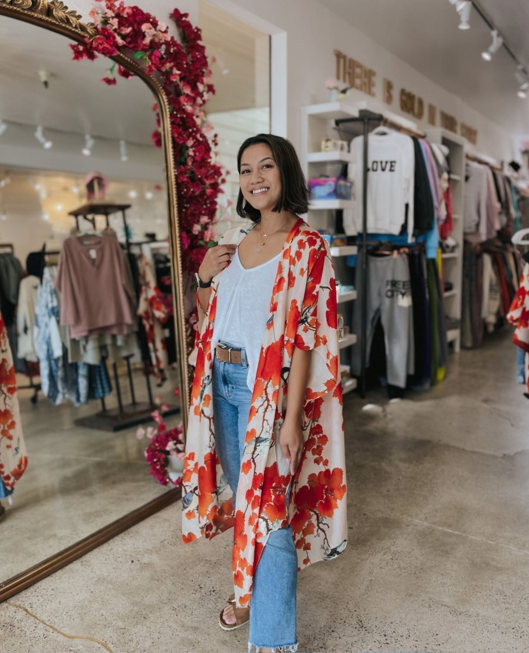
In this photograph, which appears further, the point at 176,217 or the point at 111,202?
the point at 111,202

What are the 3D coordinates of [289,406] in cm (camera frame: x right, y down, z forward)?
(7, 23, 163)

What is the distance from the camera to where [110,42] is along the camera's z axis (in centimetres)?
240

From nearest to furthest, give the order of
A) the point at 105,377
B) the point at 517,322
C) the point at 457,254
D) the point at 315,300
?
the point at 315,300 < the point at 517,322 < the point at 105,377 < the point at 457,254

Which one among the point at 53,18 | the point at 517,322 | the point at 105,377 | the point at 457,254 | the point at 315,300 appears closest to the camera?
the point at 315,300

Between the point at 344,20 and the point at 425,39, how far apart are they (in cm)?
91

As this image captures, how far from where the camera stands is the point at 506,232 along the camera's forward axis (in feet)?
23.8

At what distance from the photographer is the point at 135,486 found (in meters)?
3.07

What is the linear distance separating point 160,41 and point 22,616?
2.47 m

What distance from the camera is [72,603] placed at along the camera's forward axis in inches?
83.0

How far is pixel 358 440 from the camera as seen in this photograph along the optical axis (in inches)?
146

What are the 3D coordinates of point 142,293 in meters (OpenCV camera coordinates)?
(-0.82, -0.22, 3.79)

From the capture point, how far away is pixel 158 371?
13.2ft

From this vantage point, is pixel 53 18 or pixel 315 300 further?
pixel 53 18

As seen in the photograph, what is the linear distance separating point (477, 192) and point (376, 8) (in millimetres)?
2777

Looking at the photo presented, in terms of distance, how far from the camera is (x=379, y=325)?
458cm

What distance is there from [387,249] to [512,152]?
6.99m

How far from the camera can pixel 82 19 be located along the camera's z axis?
2328mm

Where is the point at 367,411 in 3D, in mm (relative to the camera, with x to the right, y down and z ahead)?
(785, 644, 4328)

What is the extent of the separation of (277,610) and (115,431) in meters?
2.44

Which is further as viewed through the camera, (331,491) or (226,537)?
(226,537)

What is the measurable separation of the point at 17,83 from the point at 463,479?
2980mm

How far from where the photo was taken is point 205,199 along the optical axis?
2.99m
